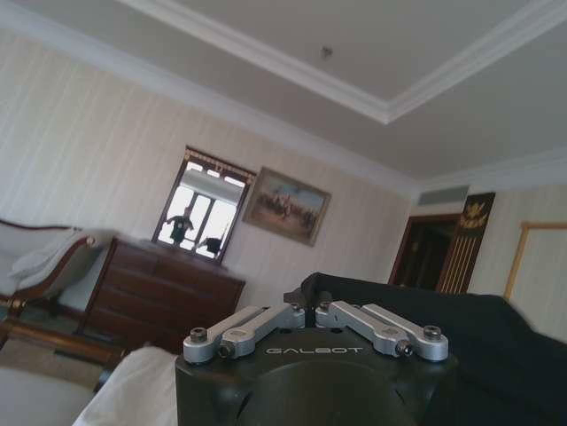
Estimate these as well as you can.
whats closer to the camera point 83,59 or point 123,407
It looks like point 123,407 is nearer.
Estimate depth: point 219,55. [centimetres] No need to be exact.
Close to 264 cm.
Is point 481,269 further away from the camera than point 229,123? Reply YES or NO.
NO
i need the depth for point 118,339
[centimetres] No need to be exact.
Its depth is about 276 cm.
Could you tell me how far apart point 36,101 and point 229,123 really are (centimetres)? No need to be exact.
Close to 168 cm.
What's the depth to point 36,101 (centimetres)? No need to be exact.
That's 305 cm.
